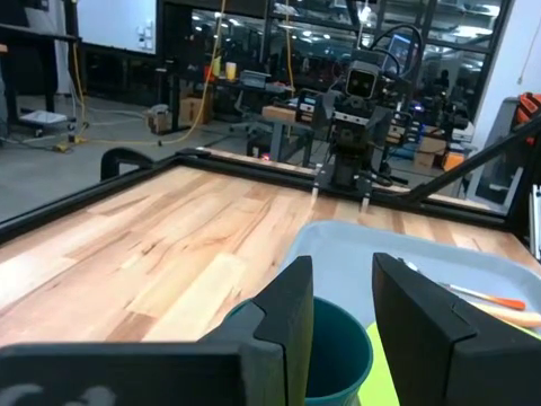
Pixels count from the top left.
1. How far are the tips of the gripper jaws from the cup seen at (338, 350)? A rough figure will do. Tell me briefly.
The fingertips are 13 cm from the cup seen at (338, 350).
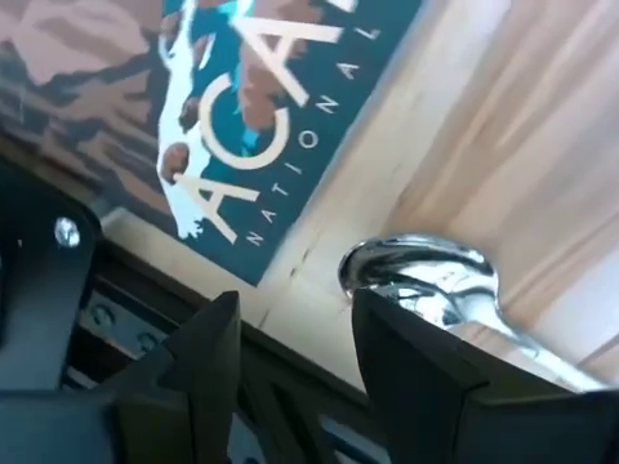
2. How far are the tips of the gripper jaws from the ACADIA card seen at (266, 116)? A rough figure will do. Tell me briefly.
The fingertips are 6 cm from the ACADIA card seen at (266, 116).
